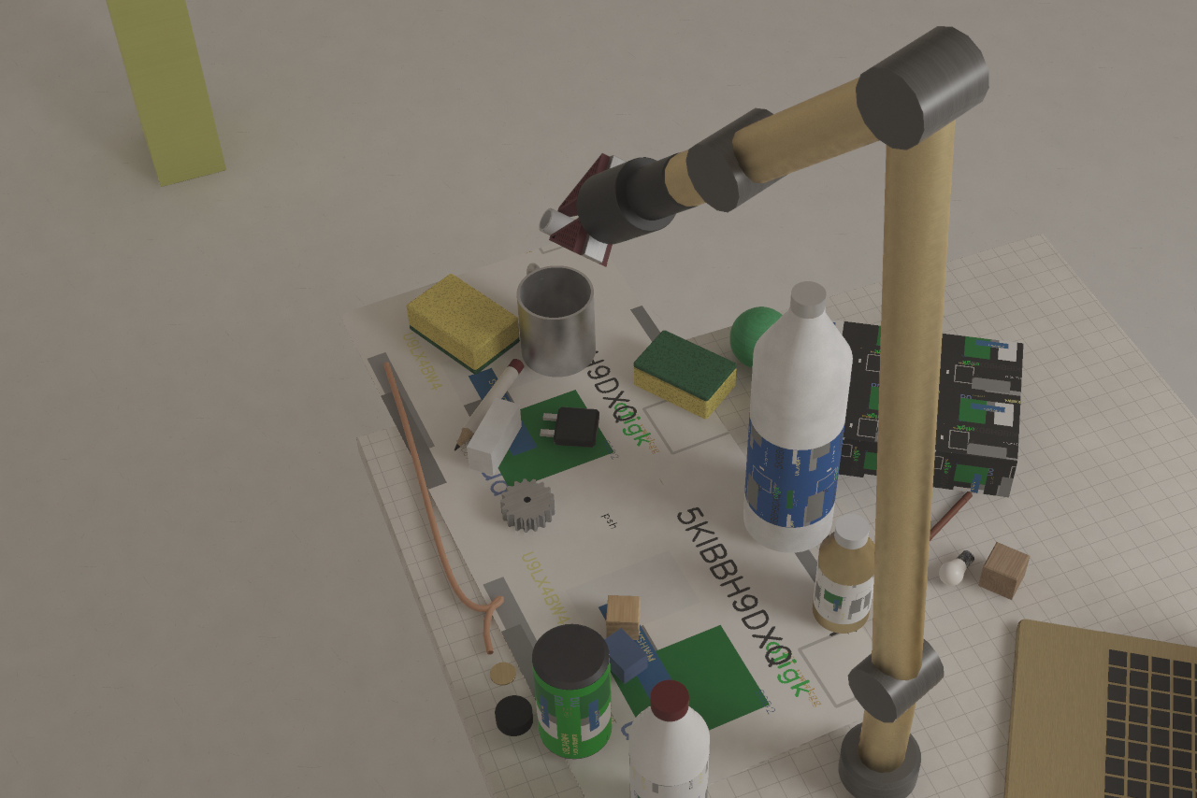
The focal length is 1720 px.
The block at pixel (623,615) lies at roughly 1.59 meters from the camera.
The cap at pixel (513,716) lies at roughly 1.54 meters from the camera.
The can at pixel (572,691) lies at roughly 1.44 meters from the camera.
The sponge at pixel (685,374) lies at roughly 1.79 meters from the camera.
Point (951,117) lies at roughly 1.00 meters from the camera.
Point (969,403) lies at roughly 1.72 meters from the camera.
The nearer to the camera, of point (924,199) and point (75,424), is point (924,199).
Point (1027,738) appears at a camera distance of 1.52 meters.
